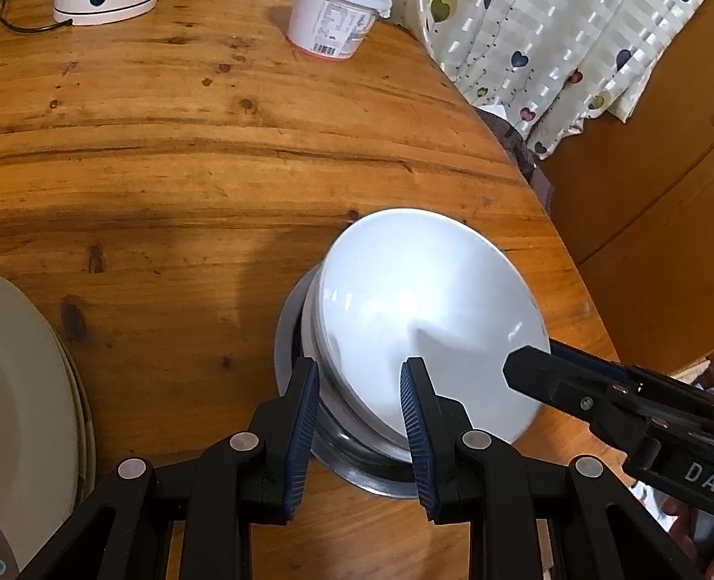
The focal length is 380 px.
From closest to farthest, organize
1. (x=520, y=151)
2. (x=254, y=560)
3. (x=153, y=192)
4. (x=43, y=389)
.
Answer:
(x=43, y=389)
(x=254, y=560)
(x=153, y=192)
(x=520, y=151)

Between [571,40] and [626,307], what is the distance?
27.55 inches

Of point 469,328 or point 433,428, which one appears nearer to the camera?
point 433,428

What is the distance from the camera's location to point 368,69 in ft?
1.33

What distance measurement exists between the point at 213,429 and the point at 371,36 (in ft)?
1.83

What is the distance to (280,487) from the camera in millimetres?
72

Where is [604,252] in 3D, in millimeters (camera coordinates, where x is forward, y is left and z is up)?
(863, -678, 96)

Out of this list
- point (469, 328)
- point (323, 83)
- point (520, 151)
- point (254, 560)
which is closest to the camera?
point (254, 560)

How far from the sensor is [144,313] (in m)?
0.17

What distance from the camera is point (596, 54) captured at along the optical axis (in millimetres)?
636

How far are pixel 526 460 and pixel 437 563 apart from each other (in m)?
0.14

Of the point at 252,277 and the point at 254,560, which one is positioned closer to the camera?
the point at 254,560

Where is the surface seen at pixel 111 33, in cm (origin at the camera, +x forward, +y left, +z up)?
(26.8, 26.6, 27.2)

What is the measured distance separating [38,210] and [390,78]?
406 millimetres

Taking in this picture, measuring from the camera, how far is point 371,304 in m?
0.17

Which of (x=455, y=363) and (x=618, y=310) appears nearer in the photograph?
(x=455, y=363)

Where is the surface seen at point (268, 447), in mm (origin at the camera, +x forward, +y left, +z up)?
(81, 21, -37)

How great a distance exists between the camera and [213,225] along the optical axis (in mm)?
215

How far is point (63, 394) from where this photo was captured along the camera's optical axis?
11.0 cm

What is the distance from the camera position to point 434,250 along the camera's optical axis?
0.18m

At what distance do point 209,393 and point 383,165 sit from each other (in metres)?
0.23

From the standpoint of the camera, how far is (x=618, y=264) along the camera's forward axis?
0.83 meters

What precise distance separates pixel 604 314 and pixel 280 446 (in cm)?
107.4
